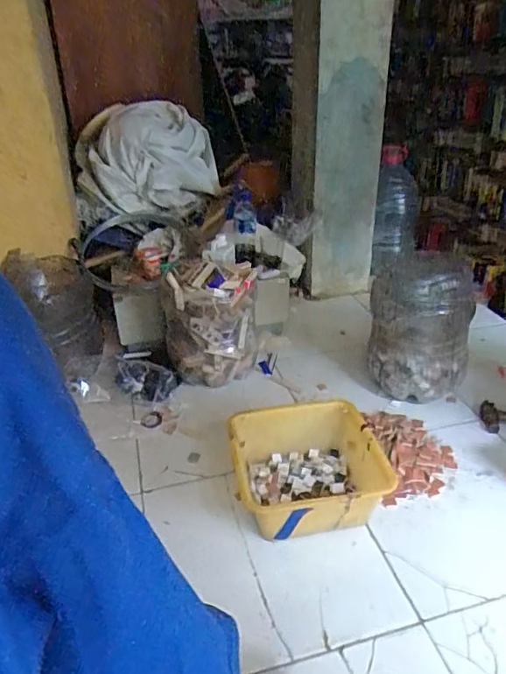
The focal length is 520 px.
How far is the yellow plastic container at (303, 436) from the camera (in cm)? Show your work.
Edge pixels: (239, 499), (394, 471)
True span ≈ 31.4 cm
Span in the image = √((394 - 239)² + (499 - 471)²) = 158 px
Depth = focal length × true span / span in the image = 520 × 31.4 / 158 = 103.3 cm
